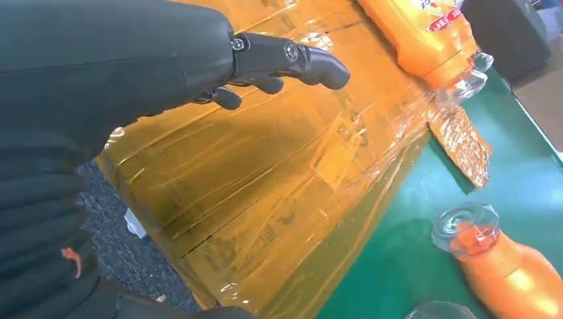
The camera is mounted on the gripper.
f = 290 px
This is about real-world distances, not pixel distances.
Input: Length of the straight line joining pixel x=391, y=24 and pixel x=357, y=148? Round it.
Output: About 19 cm apart.
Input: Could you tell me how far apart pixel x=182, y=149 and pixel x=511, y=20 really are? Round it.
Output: Just about 77 cm.
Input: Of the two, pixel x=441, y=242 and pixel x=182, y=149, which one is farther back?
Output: Pixel x=441, y=242 is more distant.
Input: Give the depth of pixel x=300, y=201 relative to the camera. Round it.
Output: About 22 cm from the camera.
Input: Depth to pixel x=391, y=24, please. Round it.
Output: Close to 36 cm.
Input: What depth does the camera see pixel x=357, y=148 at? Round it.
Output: The depth is 28 cm.
